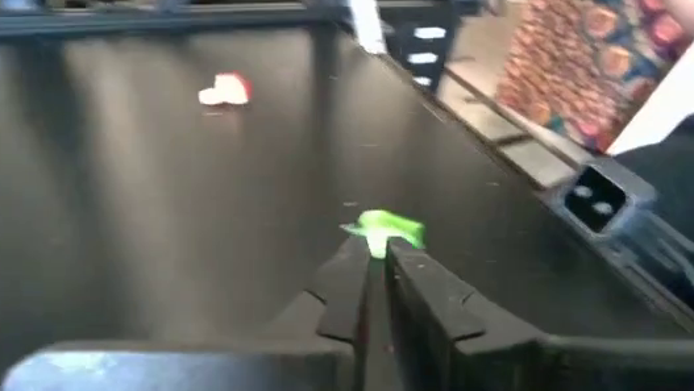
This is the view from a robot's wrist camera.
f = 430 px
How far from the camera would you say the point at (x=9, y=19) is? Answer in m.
Around 0.415 m.

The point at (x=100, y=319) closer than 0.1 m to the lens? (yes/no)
No.

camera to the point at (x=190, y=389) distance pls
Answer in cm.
About 3.6 cm.

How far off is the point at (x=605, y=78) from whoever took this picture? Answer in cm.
Around 161.4 cm.

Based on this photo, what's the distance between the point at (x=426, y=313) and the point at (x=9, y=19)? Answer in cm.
~53.0 cm

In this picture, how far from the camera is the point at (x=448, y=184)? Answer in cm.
35.3 cm from the camera.

